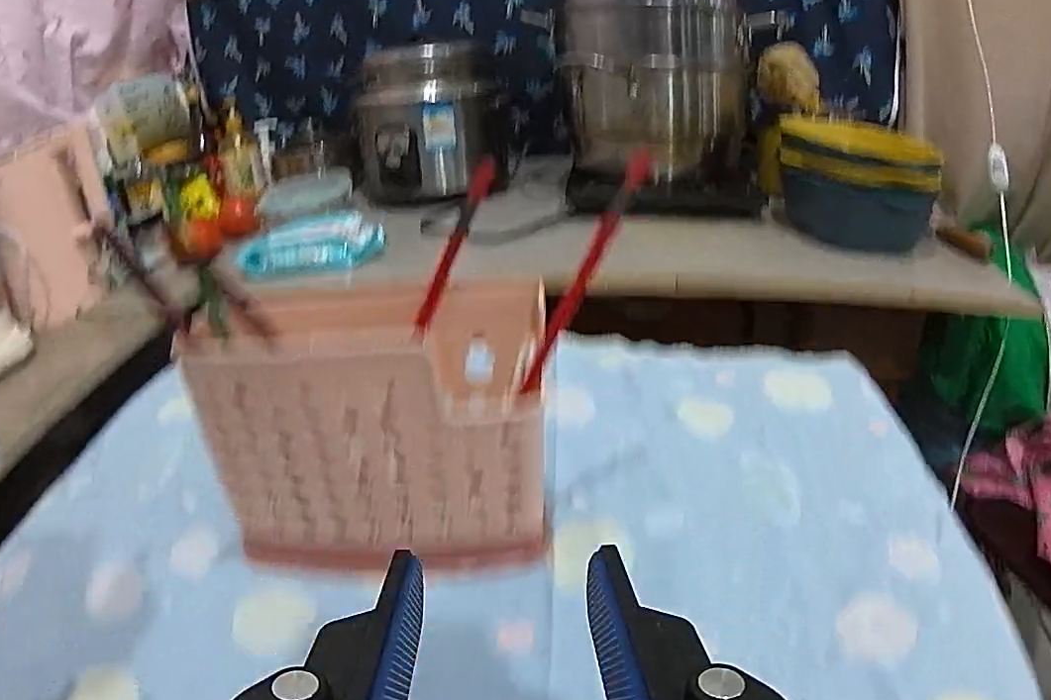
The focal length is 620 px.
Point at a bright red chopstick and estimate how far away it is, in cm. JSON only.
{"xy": [599, 236], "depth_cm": 29.7}
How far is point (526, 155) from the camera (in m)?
1.157
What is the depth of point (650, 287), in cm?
62.5
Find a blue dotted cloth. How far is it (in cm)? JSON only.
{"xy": [765, 500], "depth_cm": 36.4}
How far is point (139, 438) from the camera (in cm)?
46.3
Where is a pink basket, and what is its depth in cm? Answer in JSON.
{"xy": [358, 442], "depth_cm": 29.3}
